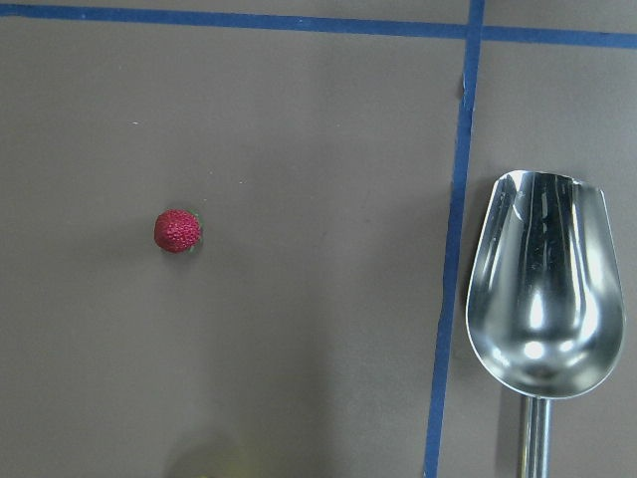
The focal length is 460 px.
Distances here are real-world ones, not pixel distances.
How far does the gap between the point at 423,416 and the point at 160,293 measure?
0.707ft

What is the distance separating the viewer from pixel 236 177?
0.339 m

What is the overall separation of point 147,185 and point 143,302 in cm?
8.8

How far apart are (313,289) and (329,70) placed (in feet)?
0.521

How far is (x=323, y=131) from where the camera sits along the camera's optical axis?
0.333 m

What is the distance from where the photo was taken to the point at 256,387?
0.345 meters

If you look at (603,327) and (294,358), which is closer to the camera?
(603,327)

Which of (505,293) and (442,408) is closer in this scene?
(505,293)

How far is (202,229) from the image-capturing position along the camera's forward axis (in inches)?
13.50

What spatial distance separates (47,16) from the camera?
34.4 cm

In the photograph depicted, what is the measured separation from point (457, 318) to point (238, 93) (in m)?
0.228

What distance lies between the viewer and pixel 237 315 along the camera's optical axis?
0.344 m

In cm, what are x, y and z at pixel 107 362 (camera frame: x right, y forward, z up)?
(-16.3, 35.3, -9.6)

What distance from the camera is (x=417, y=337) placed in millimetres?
335

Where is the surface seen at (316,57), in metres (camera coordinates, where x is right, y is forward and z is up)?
(-0.003, 0.331, 0.129)

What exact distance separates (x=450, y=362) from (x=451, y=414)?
3.8cm

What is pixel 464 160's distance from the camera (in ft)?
1.070

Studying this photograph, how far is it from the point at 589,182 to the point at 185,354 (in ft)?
1.041

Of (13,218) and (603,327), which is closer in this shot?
(603,327)

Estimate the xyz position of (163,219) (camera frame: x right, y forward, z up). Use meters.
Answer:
(-0.110, 0.325, 0.013)

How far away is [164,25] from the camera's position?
33.8cm
